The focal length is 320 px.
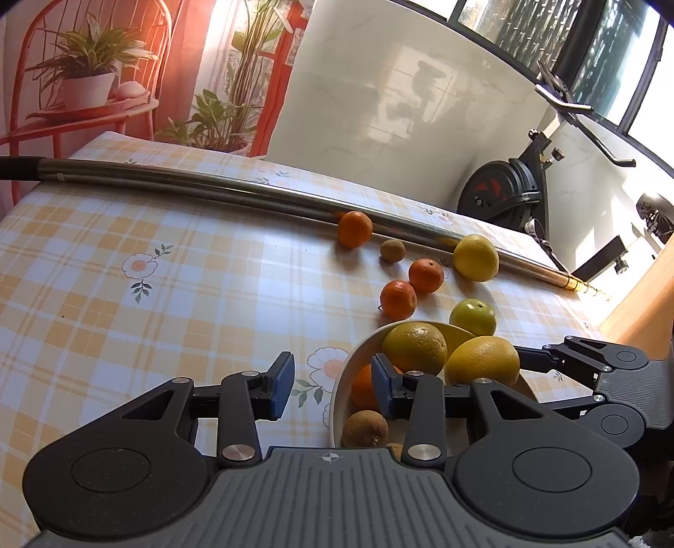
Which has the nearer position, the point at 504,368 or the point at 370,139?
the point at 504,368

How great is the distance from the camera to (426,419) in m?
0.074

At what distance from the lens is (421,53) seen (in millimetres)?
1070

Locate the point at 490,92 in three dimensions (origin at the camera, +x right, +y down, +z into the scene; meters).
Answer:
(0.781, -0.948, 1.185)

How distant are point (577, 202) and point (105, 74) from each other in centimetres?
175.2

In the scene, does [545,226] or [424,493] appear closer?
[424,493]

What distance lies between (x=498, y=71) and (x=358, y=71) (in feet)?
2.309

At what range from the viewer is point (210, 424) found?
163mm

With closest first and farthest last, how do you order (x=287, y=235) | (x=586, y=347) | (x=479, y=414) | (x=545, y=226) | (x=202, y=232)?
(x=479, y=414) → (x=586, y=347) → (x=202, y=232) → (x=287, y=235) → (x=545, y=226)

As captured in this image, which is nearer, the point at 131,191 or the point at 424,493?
the point at 424,493

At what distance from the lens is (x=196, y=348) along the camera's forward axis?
0.197m

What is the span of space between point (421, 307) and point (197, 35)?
2.869 feet

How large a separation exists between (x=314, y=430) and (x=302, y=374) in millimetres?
42

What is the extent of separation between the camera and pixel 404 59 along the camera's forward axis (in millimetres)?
1089

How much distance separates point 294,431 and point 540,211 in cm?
124.3

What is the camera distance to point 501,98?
1199mm

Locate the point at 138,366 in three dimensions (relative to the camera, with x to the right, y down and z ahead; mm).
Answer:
(-124, 52, 171)

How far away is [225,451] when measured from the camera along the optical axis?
0.061 metres

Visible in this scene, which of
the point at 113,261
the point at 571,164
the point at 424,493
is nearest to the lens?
the point at 424,493

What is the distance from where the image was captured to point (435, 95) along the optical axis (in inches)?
47.85

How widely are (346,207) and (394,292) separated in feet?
0.429

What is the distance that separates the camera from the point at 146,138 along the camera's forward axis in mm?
705

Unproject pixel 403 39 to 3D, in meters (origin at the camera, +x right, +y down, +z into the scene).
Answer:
(0.311, -1.055, 1.021)
